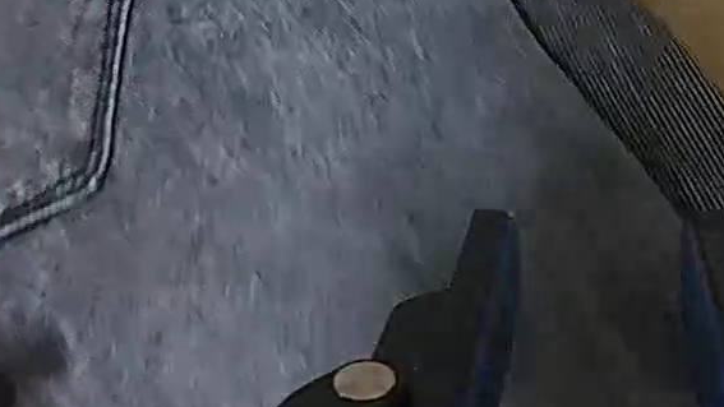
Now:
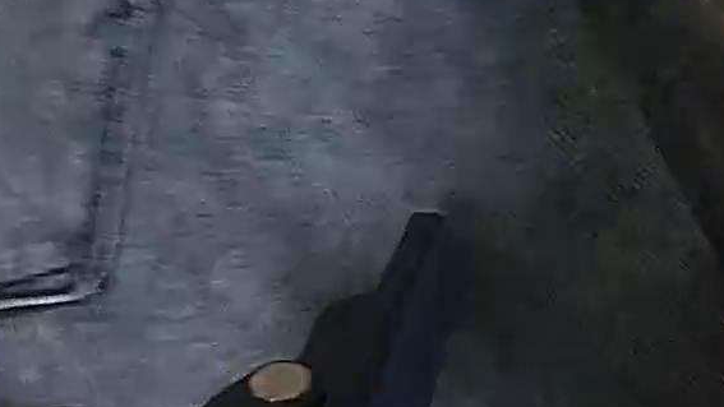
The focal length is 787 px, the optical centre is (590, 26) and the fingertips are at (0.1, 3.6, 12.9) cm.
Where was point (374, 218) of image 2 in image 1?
[312, 86]
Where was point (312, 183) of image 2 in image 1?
[264, 69]
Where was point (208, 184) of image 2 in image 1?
[186, 84]
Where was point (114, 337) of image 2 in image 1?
[112, 218]
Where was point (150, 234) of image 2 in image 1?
[139, 127]
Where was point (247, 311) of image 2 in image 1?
[216, 172]
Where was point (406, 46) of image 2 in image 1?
out of view
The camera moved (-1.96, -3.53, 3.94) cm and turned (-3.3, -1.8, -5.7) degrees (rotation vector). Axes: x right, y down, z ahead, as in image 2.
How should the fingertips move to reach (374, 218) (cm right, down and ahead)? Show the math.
Match in image 1: (312, 86)
Lens distortion: small
With the camera's turn undone = (312, 86) rotated by (3.3, 1.8, 5.7) degrees = (338, 14)
Disparity in y = 14 - 218 = -204 px
Pixels from centre = 14 - 26 = -12 px
Depth = (focal length * move down - pixels from centre * move ahead) / disparity = (787 * (-3.53) - (-12) * 3.94) / (-204) = (-2778.11 - (-47.28)) / (-204) = -2730.83 / (-204) = 13.4 cm
Right of the camera: about -3.9 cm
Down from the camera: about 3.4 cm
From the fingertips = (right, down, depth) - fingertips = (-3.9, 3.4, 13.4) - (0.1, 3.6, 12.9) = (-4.0, -0.2, 0.5) cm
Would the fingertips close on that exact spot? maybe
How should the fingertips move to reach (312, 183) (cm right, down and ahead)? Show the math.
Match in image 1: (264, 69)
Lens distortion: large, but it has little effect on this depth
With the camera's turn undone = (264, 69) rotated by (3.3, 1.8, 5.7) degrees = (292, -7)
Disparity in y = -7 - 183 = -190 px
Pixels from centre = -7 - 26 = -33 px
Depth = (focal length * move down - pixels from centre * move ahead) / disparity = (787 * (-3.53) - (-33) * 3.94) / (-190) = (-2778.11 - (-130.02)) / (-190) = -2648.09 / (-190) = 13.9 cm
Right of the camera: about -5.2 cm
Down from the camera: about 2.9 cm
From the fingertips = (right, down, depth) - fingertips = (-5.2, 2.9, 13.9) - (0.1, 3.6, 12.9) = (-5.3, -0.7, 1.0) cm
Would the fingertips close on that exact spot? no
